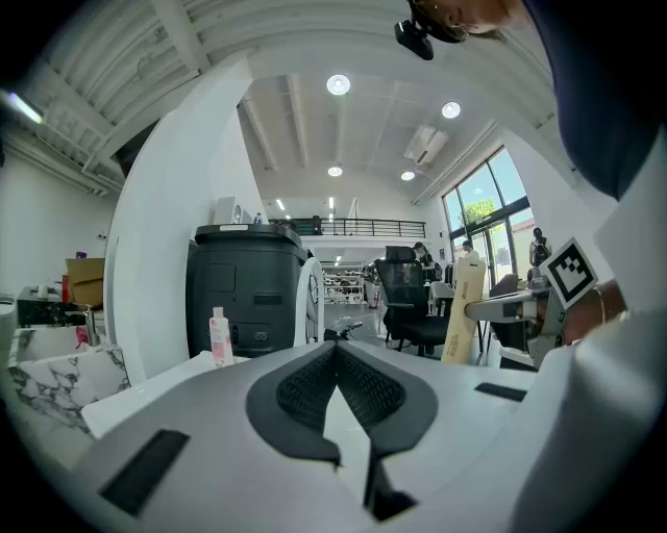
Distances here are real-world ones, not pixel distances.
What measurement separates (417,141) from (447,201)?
2932mm

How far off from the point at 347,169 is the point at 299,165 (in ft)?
6.526

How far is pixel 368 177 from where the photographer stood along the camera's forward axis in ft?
19.523

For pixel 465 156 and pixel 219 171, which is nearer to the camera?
pixel 219 171

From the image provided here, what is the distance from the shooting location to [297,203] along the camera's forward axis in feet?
20.712

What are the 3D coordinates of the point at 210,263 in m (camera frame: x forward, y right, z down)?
(0.603, -0.559, -0.012)

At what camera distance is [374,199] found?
19.892ft

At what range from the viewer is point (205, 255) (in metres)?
0.606

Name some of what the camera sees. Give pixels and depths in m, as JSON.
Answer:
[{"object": "packet", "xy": [460, 307], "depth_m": 0.213}]

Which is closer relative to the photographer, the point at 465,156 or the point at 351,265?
the point at 465,156

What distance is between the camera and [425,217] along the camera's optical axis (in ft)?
20.021

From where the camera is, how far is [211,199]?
1.524 m

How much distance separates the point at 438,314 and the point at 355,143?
5.725 m

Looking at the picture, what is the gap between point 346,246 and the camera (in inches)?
231.77

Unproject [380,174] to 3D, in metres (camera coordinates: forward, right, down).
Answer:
(5.870, 1.951, -3.853)

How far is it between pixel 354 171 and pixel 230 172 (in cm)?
533.7

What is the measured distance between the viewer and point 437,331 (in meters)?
0.861

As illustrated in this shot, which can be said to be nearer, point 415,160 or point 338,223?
point 415,160
